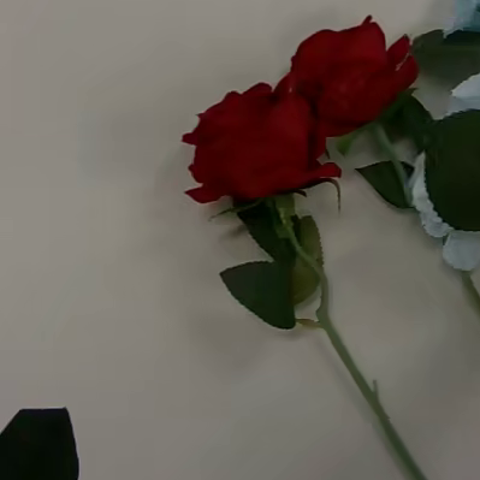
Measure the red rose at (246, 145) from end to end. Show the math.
Actual size ≈ 7.8 cm
Edge pixels: (193, 162), (316, 124)
Size in the image = √((316 − 193)² + (162 − 124)²) = 129 px
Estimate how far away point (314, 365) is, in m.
0.295
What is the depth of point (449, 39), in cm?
35.5
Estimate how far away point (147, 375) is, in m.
0.268
